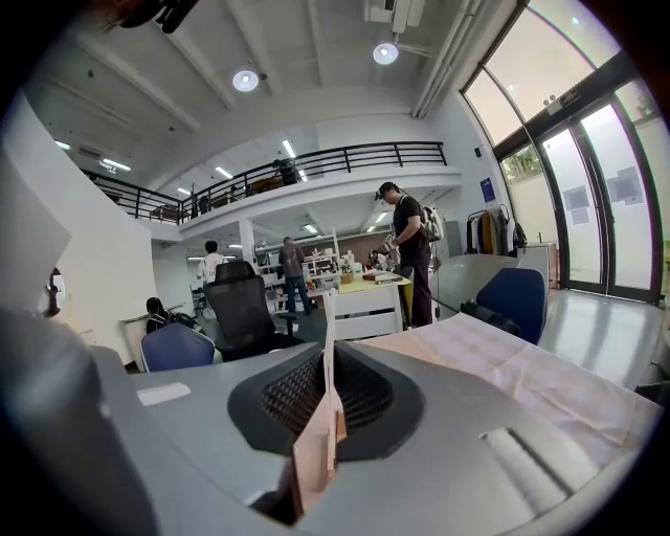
Operator: Is point (294, 128) in front of point (355, 243), as seen from the camera?
Robot: Yes
Operator: Is point (228, 142) in front of point (246, 168), as seen from the camera?
Robot: Yes
Operator: Is point (241, 272) in front of point (345, 192), as seen from the camera?
Robot: Yes
Operator: Say the depth of point (366, 198). Answer in m. Number only.
Robot: 3.77
